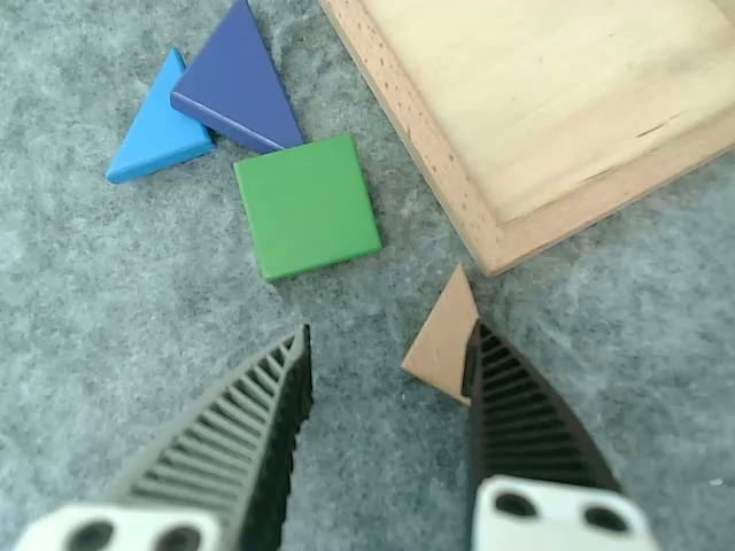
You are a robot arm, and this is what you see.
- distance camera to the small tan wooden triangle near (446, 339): 13.0 cm
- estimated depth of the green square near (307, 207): 13.1 cm
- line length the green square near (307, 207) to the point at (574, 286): 7.4 cm
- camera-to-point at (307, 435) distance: 13.8 cm
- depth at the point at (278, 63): 15.9 cm
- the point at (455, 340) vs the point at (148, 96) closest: The point at (455, 340)
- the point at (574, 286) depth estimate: 13.9 cm
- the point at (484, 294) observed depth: 14.1 cm
